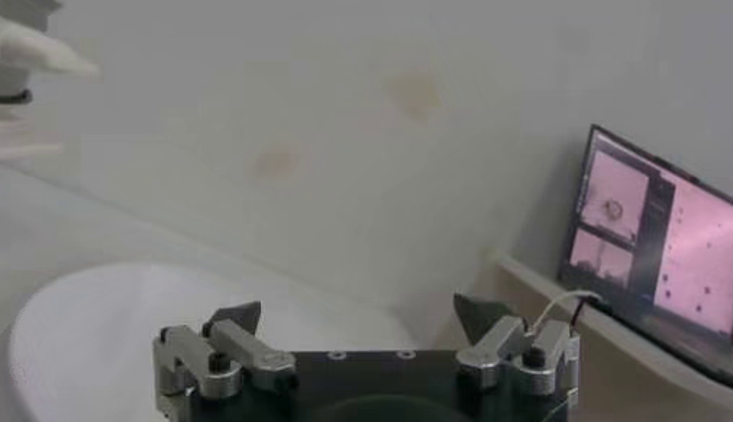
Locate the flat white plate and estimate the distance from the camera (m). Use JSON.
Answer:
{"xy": [103, 335], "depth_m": 0.348}

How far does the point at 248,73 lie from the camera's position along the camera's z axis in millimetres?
662

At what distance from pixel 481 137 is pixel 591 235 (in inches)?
8.73

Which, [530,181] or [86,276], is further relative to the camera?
[530,181]

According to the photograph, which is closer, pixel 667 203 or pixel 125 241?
pixel 125 241

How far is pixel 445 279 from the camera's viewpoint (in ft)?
2.586

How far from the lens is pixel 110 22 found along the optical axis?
23.80 inches

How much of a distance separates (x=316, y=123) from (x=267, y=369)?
1.906ft

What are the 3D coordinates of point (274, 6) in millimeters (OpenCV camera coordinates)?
(-130, -286, 653)

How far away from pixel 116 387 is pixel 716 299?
0.888 meters

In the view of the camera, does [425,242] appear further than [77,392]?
Yes

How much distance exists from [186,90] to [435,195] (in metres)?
0.403

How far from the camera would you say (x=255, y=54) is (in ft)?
2.164

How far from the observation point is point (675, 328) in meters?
0.742

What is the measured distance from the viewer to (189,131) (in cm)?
65.6

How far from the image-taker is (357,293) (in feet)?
2.474

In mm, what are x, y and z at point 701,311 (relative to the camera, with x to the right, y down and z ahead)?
(534, 159, 793)

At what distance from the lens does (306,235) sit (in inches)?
28.38
